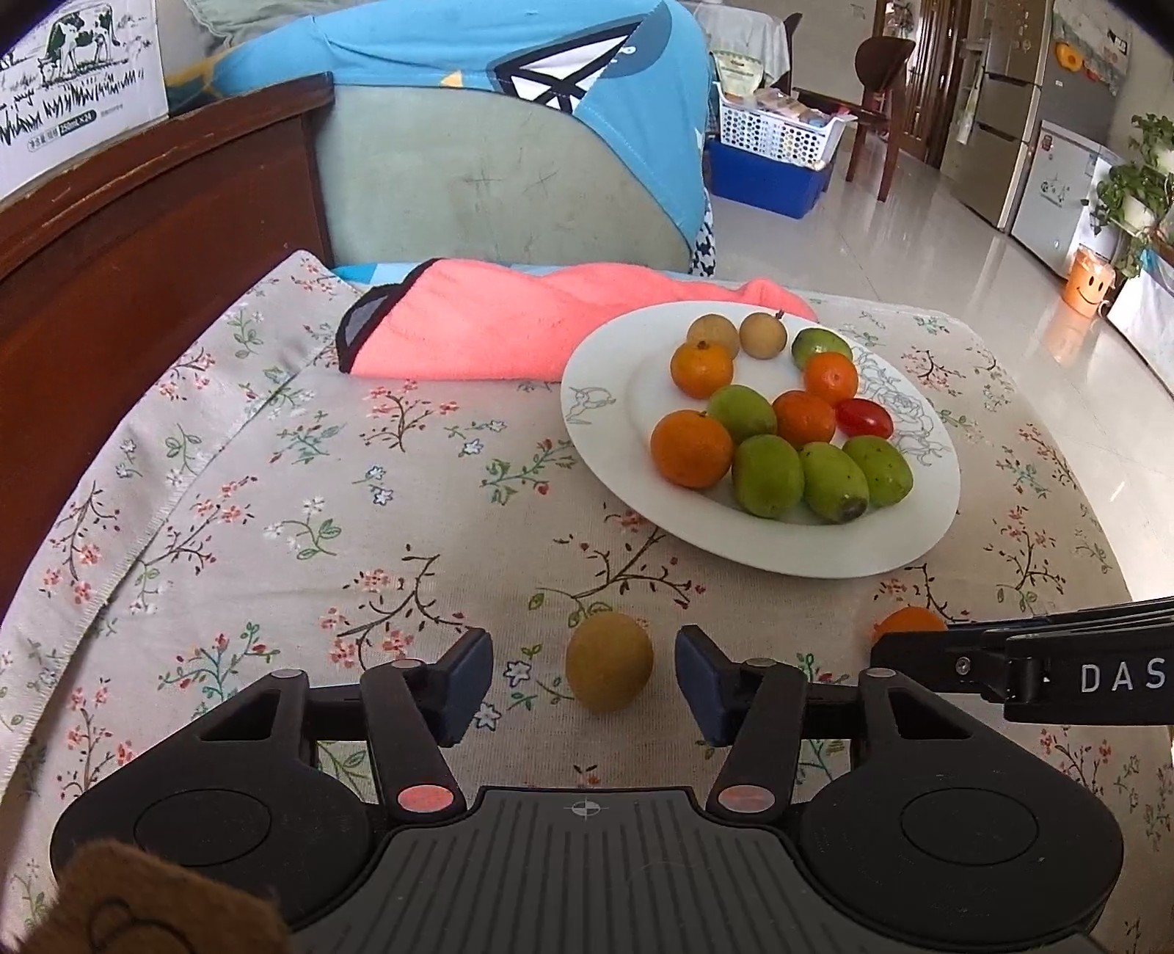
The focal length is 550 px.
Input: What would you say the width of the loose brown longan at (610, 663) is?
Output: Maybe 2.7cm.
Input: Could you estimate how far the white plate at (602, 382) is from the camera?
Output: Roughly 26.1cm from the viewpoint.
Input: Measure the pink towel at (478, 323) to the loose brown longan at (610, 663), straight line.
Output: ~20.5cm
